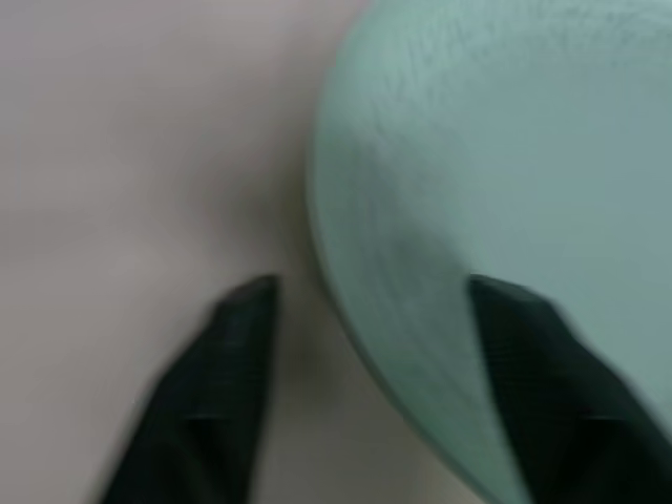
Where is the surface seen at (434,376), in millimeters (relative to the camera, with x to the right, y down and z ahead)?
(24, 30, 100)

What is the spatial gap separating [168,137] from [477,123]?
0.323 ft

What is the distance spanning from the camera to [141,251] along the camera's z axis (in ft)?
0.33

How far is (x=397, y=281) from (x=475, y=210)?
3.7 centimetres

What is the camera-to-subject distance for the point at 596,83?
0.16 meters

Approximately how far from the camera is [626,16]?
15.3cm

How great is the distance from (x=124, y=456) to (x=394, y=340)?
6.3 centimetres

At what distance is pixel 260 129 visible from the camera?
0.12m

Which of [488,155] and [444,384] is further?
[488,155]

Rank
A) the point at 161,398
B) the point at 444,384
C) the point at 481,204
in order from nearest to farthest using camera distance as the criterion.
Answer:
the point at 161,398
the point at 444,384
the point at 481,204

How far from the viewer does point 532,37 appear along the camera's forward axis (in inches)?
6.08

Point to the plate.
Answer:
(525,125)

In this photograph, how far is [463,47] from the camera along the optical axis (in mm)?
145

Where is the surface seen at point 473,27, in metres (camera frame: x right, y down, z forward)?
(0.049, -0.082, 0.148)

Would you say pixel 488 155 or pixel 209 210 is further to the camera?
pixel 488 155

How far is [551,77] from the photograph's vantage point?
0.504 feet

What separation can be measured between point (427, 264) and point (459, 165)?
3.9 centimetres

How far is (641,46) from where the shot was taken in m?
0.16
